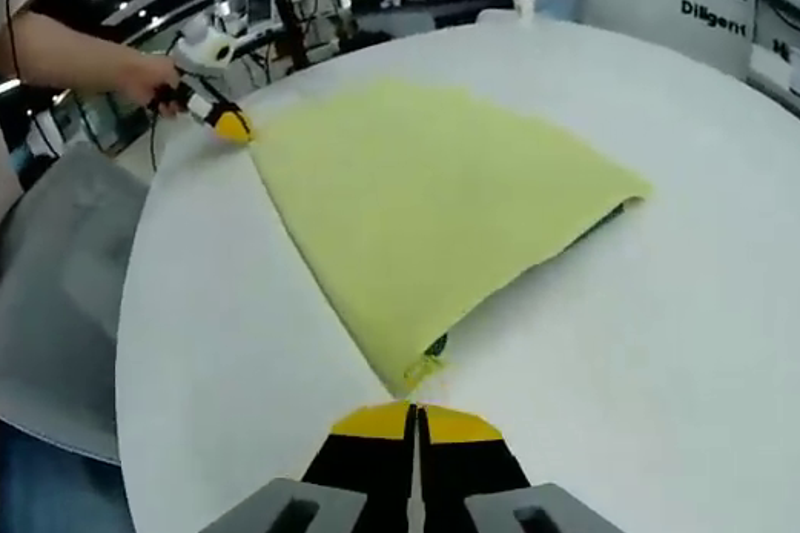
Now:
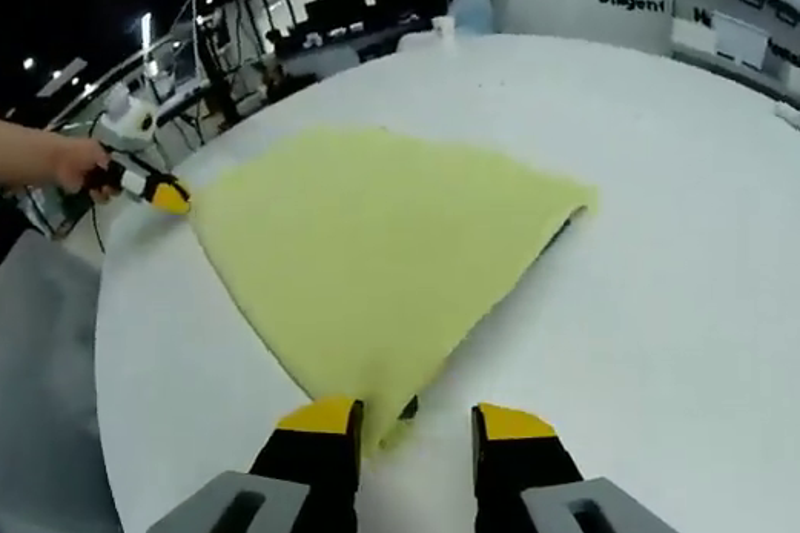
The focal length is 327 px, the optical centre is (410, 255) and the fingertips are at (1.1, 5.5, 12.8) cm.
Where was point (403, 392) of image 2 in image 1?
[433, 329]
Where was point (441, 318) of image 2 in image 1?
[484, 266]
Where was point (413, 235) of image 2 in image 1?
[463, 190]
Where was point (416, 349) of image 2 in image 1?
[454, 292]
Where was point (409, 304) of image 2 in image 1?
[451, 250]
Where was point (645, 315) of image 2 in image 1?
[676, 313]
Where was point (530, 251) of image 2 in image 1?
[579, 225]
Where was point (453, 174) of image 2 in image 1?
[512, 142]
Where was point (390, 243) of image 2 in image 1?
[440, 193]
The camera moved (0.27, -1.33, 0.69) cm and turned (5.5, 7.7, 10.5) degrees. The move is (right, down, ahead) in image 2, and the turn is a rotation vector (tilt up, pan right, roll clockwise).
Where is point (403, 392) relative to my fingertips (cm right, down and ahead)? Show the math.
Match in image 1: (433, 329)
Lens distortion: too large to triangulate
Depth by eye ≈ 13.0 cm
Right of the camera ≈ -0.3 cm
Down from the camera ≈ 5.8 cm
From the fingertips = (right, down, depth) − fingertips = (-0.3, 5.8, 13.0) − (1.1, 5.5, 12.8) = (-1.4, 0.3, 0.2) cm
If I closed now, would that point be between the fingertips? yes
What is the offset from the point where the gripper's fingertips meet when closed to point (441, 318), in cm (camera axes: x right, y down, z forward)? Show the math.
Match in image 1: (484, 266)
Lens distortion: small
With the camera's turn undone = (484, 266) rotated by (-5.5, -7.7, -10.5) degrees = (443, 287)
Shift in y = 287 − 318 = -31 px
Pixels from centre = 287 − 255 = 32 px
Depth = (focal length × move down − pixels from centre × move ahead) / shift = (327 × (-1.33) − 32 × 0.69) / (-31) = (-434.91 − 22.08) / (-31) = -456.99 / (-31) = 14.7 cm
Right of the camera = (x − centre x) × depth / focal length = (441 − 410) × 14.7 / 327 = 1.4 cm
Down from the camera = (y − centre y) × depth / focal length = (318 − 255) × 14.7 / 327 = 2.8 cm
From the fingertips = (right, down, depth) − fingertips = (1.4, 2.8, 14.7) − (1.1, 5.5, 12.8) = (0.3, -2.7, 1.9) cm
If I closed now, would that point be between the fingertips? no
